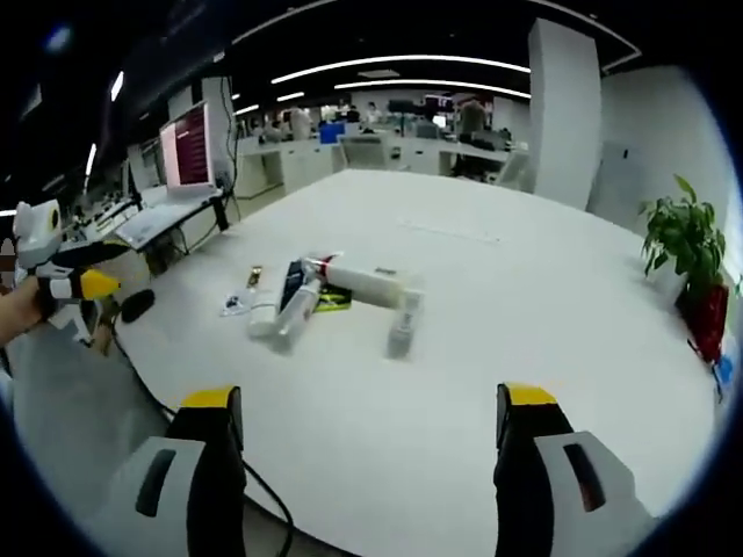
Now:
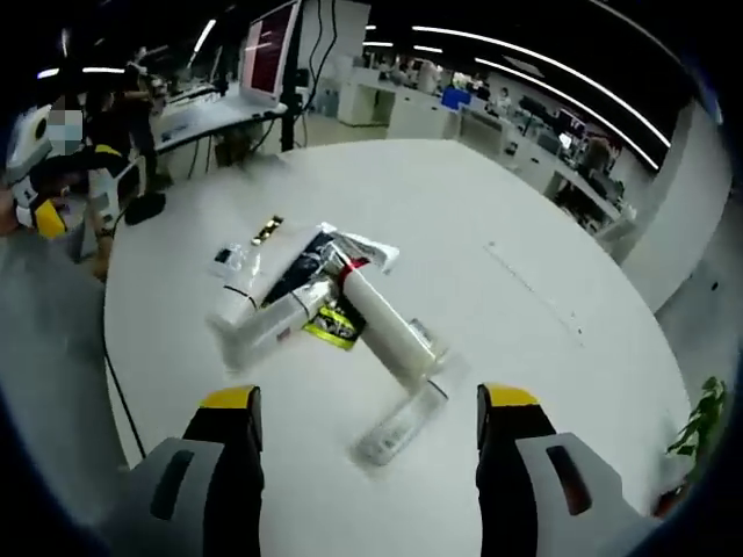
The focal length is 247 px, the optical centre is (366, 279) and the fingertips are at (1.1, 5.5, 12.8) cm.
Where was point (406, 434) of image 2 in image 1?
[413, 317]
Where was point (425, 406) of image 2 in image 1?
[412, 306]
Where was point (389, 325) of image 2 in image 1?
[366, 281]
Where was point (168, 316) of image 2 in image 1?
[212, 352]
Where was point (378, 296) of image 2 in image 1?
[350, 270]
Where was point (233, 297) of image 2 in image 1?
[264, 308]
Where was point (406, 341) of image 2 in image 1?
[381, 283]
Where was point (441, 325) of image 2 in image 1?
[396, 265]
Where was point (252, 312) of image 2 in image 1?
[279, 313]
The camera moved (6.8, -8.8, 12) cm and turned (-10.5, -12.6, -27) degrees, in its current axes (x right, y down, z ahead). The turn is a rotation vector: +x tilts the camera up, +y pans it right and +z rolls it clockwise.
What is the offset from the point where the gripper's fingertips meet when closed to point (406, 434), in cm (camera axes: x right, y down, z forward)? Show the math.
Same point in image 1: (413, 317)
Lens distortion: too large to triangulate
Estimated depth ≈ 16.1 cm
Right of the camera ≈ 3.1 cm
Down from the camera ≈ 11.9 cm
From the fingertips = (right, down, depth) - fingertips = (3.1, 11.9, 16.1) - (1.1, 5.5, 12.8) = (2.0, 6.4, 3.3) cm
Is that point where the fingertips would close? no
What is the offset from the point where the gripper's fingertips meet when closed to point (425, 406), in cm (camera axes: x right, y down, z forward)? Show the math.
Same point in image 1: (412, 306)
Lens distortion: too large to triangulate
Estimated depth ≈ 17.9 cm
Right of the camera ≈ 4.8 cm
Down from the camera ≈ 10.4 cm
From the fingertips = (right, down, depth) - fingertips = (4.8, 10.4, 17.9) - (1.1, 5.5, 12.8) = (3.7, 4.9, 5.1) cm
Is that point where the fingertips would close? no
